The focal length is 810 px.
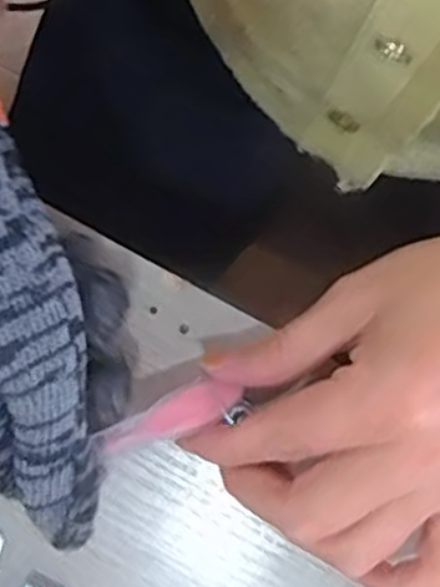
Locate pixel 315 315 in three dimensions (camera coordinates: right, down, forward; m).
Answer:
(0.033, 0.007, 0.279)

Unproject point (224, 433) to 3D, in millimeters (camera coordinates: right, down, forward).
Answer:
(1, 45, 271)

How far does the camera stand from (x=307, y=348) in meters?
0.276

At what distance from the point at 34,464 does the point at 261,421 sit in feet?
0.233

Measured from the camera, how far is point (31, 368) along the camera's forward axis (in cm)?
22.8

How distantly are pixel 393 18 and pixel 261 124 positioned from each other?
238 millimetres

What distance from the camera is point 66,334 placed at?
23.3cm

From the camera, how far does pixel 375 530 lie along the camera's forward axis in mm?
264

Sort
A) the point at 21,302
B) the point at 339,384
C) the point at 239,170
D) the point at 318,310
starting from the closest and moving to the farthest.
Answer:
the point at 21,302, the point at 339,384, the point at 318,310, the point at 239,170

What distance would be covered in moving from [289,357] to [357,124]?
138mm

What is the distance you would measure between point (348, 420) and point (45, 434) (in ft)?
0.293

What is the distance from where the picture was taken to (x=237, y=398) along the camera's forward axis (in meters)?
0.282

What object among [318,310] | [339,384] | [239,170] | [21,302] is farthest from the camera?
[239,170]

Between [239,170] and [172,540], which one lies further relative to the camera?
[239,170]

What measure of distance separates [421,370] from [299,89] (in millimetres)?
171

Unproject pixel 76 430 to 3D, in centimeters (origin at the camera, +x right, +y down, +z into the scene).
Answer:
(-4.2, 4.0, 24.3)

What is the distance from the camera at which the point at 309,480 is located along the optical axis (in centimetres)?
26.3

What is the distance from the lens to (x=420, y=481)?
260mm

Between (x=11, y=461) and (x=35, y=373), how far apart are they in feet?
0.110

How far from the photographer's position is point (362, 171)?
400 mm

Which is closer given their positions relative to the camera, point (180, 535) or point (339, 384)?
point (339, 384)

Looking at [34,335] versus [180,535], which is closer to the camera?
[34,335]

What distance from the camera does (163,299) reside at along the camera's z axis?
0.989ft
